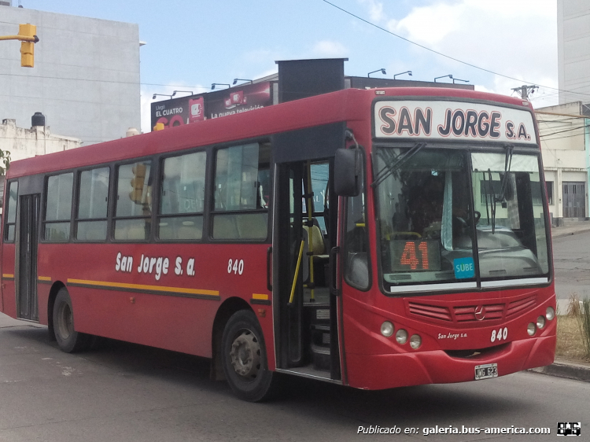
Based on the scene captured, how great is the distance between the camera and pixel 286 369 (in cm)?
776

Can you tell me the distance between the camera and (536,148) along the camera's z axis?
25.9ft

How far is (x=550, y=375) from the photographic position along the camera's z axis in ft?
31.5

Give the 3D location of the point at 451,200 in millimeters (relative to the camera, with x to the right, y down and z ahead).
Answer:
(1415, -189, 7215)

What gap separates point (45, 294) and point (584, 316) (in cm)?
832

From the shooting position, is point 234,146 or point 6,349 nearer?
point 234,146

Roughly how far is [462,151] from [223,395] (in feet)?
12.3

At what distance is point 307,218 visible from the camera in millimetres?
8133

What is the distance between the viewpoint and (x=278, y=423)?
24.1 ft

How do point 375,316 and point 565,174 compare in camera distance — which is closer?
point 375,316

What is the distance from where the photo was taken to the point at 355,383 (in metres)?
6.92

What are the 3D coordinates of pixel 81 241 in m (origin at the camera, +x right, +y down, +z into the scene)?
(-3.21, 0.30, 11.95)

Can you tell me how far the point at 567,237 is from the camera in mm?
41438

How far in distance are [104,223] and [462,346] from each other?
20.2 ft

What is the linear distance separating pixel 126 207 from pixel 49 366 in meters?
2.50

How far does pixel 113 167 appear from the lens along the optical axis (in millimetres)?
11258

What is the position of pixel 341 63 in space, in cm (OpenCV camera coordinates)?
(234, -803, 4056)

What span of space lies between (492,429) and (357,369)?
1.27 metres

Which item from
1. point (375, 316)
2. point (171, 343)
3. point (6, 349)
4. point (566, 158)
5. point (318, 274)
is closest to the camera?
point (375, 316)

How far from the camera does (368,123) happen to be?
7090 millimetres

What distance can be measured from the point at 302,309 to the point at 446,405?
1723mm

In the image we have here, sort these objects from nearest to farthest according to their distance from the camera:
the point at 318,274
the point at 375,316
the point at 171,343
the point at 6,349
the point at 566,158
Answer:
1. the point at 375,316
2. the point at 318,274
3. the point at 171,343
4. the point at 6,349
5. the point at 566,158
